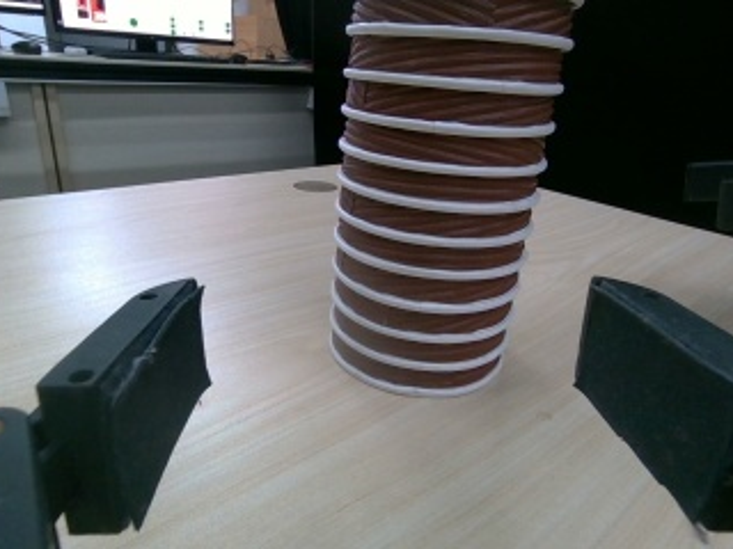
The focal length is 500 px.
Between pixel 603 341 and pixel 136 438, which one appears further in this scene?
pixel 603 341

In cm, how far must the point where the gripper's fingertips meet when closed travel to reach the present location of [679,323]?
5.6

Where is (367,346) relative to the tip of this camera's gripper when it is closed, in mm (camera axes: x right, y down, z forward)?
(-4, 24, 105)

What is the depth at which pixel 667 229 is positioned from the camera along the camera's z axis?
0.490 m

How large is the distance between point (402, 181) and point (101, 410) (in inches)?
5.71

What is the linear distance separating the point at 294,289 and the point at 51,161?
4.581 ft

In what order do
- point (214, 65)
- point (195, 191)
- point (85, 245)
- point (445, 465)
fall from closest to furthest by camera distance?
point (445, 465) < point (85, 245) < point (195, 191) < point (214, 65)

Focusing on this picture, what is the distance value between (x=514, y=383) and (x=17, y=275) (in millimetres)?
292

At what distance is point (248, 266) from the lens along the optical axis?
335 mm

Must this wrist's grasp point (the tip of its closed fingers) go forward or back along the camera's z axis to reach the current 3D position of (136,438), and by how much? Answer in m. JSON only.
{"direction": "back", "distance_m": 0.045}

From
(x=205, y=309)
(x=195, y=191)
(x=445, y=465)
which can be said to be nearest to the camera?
(x=445, y=465)

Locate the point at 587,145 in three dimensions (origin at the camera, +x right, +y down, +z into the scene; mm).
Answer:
(333, -196, 766)

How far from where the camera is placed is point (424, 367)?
0.213 meters

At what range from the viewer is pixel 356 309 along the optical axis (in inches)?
8.66

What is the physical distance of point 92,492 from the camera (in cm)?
6.3

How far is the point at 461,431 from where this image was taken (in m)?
0.202

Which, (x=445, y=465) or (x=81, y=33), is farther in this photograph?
(x=81, y=33)

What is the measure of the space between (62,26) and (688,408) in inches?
77.05

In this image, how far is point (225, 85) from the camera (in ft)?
5.256

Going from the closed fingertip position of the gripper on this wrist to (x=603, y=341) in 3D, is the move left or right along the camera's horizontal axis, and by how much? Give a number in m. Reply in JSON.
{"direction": "right", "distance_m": 0.041}

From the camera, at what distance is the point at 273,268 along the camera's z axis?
1.100ft

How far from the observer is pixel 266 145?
1773 millimetres

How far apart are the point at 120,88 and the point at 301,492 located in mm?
1554

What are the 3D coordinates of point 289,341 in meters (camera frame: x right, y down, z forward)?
(-0.039, 0.034, 0.252)

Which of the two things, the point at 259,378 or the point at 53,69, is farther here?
the point at 53,69

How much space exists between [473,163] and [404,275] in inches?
2.00

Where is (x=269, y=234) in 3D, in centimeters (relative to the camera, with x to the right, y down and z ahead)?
(-7.9, -3.2, 39.8)
